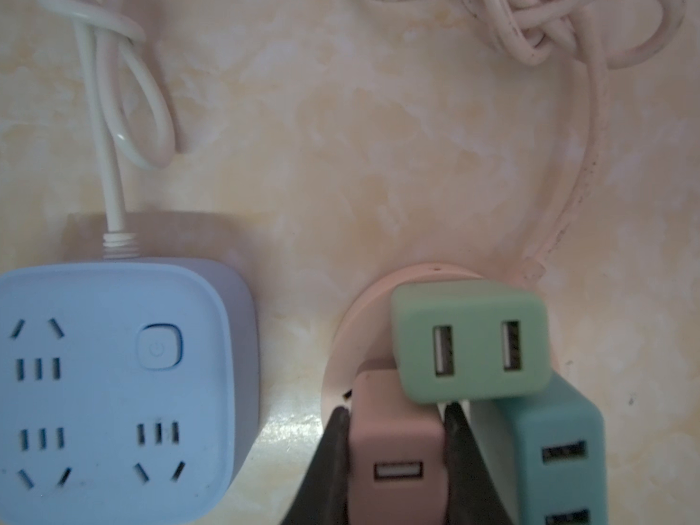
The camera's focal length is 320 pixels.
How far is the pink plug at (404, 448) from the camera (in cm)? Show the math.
True span ≈ 2.3 cm
Edge pixels: (349, 448), (444, 448)
Apparent span = 444 - 349 = 95 px
Depth = focal length × true span / apparent span = 320 × 2.3 / 95 = 7.7 cm
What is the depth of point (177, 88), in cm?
14.5
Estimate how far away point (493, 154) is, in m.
0.155
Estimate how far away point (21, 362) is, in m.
0.119
